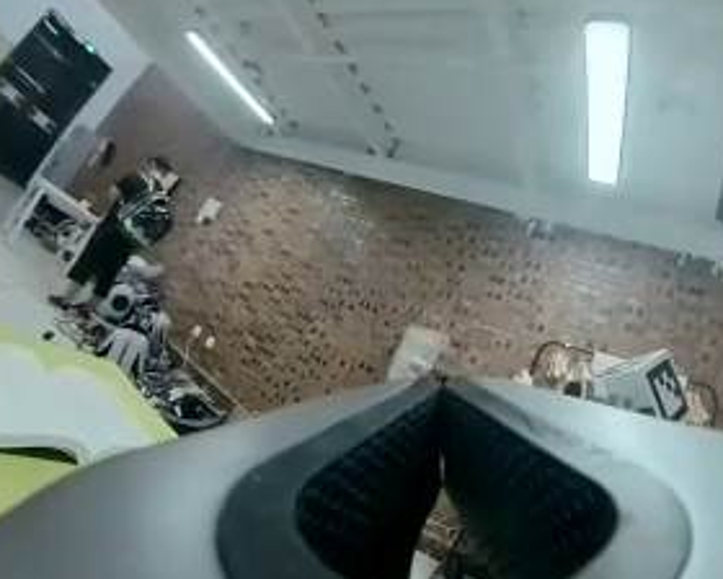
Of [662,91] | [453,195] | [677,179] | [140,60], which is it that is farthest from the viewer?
[140,60]

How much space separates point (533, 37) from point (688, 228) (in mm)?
1791

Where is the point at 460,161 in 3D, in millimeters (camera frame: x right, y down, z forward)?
(901, -1156, 3351)

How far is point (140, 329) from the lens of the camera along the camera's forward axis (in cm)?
275.7

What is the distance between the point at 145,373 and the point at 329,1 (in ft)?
9.41

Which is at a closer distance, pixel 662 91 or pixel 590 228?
pixel 662 91

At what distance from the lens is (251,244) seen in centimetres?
403.2

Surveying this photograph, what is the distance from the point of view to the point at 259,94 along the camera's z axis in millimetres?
4042

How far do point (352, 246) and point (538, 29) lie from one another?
7.615ft

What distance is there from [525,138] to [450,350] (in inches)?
62.20

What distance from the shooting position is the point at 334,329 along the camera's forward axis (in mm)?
3264

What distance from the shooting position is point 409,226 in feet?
10.72

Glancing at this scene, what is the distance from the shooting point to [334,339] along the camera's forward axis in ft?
10.62

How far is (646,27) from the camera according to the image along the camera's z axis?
4.102 ft

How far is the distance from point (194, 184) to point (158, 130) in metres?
2.13

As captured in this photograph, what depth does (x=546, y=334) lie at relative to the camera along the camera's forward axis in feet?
8.17

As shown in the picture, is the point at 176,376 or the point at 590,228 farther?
the point at 176,376

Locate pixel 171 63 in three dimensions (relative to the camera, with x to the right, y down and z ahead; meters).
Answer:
(-2.147, -2.284, 3.629)

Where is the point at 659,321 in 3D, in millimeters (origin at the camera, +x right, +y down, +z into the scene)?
(1899, 309, 2141)

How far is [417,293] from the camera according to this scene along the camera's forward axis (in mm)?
3036

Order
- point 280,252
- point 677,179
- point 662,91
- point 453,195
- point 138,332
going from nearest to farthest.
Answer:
point 662,91, point 677,179, point 138,332, point 453,195, point 280,252

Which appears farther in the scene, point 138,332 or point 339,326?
point 339,326

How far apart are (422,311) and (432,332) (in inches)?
11.32
